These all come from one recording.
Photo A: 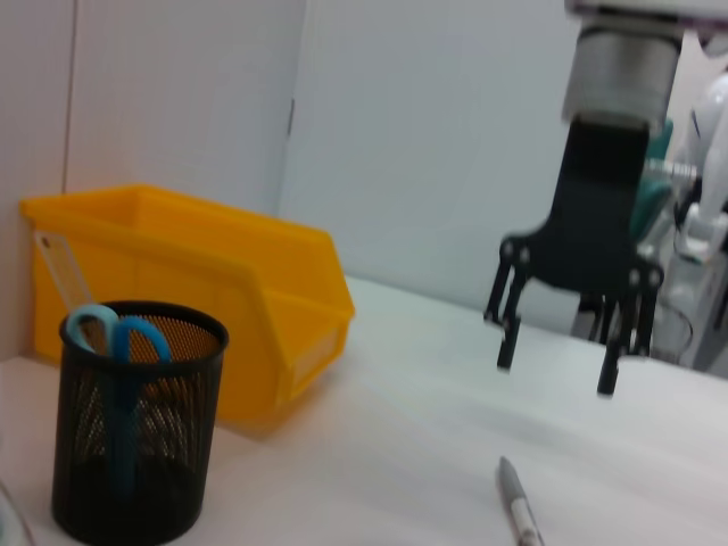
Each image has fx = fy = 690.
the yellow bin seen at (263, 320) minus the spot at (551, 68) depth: -335 mm
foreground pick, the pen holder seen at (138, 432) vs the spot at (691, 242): the pen holder seen at (138, 432)
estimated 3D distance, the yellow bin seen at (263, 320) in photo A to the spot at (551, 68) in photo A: 510 mm
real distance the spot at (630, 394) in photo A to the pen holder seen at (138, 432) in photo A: 517 mm
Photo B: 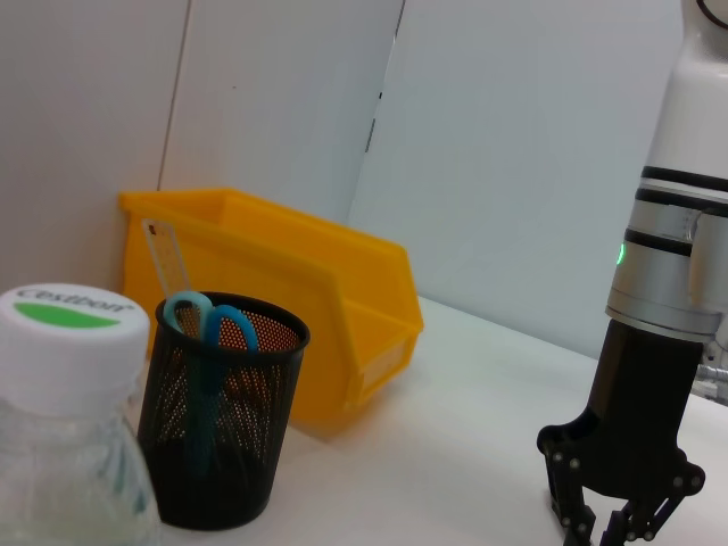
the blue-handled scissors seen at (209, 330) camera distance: 337 mm
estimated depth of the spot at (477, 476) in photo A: 483 mm
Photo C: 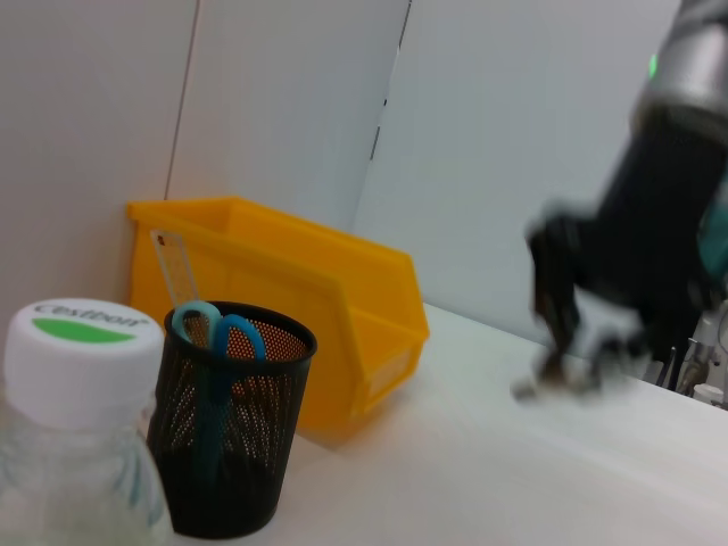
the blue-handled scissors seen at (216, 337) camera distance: 348 mm
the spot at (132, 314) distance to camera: 164 mm
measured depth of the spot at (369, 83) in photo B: 855 mm
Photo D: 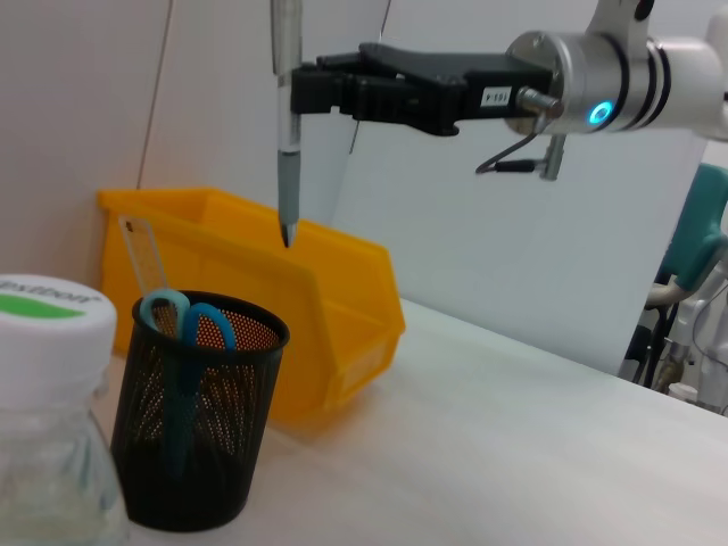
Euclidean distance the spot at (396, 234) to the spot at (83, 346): 777 mm
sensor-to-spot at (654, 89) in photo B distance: 774 mm
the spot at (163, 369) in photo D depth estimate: 337 mm
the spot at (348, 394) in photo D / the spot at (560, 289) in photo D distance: 433 mm
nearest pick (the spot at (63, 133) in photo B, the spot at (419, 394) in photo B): the spot at (63, 133) in photo B
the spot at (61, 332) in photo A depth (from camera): 334 mm
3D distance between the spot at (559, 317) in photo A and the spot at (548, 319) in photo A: 12 mm
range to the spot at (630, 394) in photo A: 688 mm
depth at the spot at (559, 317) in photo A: 848 mm
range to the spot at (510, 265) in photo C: 870 mm
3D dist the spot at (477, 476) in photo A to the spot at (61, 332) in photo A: 292 mm
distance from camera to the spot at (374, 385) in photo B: 512 mm
